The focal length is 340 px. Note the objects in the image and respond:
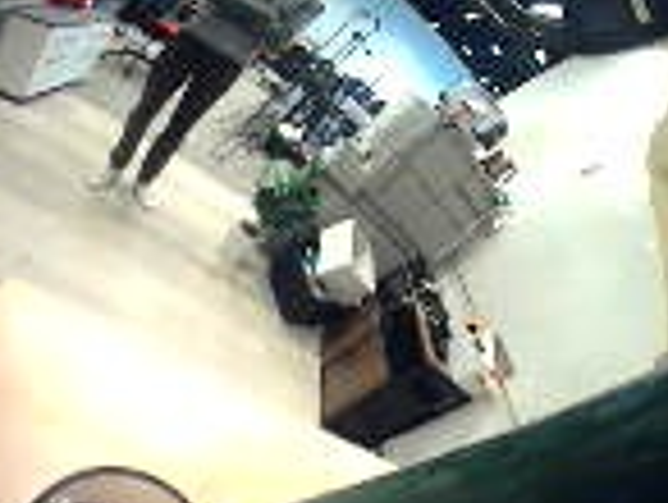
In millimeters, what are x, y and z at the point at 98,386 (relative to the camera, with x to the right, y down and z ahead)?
(-316, 148, 376)

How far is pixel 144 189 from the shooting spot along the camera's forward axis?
74.62 inches

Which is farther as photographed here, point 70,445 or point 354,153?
point 354,153

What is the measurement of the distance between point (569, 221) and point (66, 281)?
2571mm

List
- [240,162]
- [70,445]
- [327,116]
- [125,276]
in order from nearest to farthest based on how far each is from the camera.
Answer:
[70,445] → [125,276] → [240,162] → [327,116]

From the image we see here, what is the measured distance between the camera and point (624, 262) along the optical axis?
1.473 metres

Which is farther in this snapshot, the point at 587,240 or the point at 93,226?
the point at 587,240

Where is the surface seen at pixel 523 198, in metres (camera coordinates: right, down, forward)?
(1.296, -0.458, 2.357)

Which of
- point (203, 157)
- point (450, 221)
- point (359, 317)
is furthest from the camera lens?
point (203, 157)

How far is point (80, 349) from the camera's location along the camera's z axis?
394 millimetres

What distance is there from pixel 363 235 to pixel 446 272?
25.45 inches

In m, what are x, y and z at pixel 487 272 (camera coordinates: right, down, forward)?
(0.956, 0.077, 2.120)

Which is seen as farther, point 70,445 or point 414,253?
point 414,253

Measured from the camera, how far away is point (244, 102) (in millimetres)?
3780

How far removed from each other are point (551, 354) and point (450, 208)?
43.81 inches

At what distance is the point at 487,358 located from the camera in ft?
4.684

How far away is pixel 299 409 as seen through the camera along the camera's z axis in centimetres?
162.4

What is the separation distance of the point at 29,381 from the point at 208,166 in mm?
2581

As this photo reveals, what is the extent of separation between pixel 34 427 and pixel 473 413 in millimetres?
1705

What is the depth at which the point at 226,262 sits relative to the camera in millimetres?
2041

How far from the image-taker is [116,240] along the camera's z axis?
1555 millimetres

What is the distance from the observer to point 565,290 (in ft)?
5.309

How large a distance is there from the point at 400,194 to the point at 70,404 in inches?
81.14
